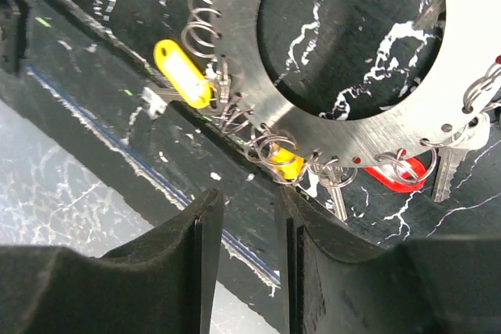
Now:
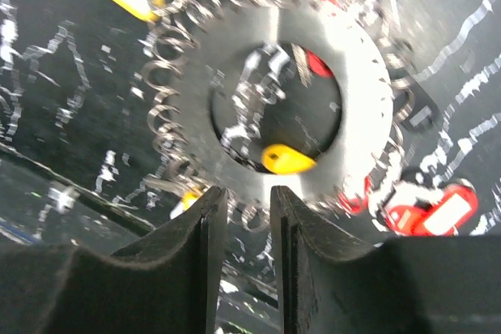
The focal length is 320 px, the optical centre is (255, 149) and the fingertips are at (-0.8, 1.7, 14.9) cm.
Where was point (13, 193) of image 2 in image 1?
[106, 88]
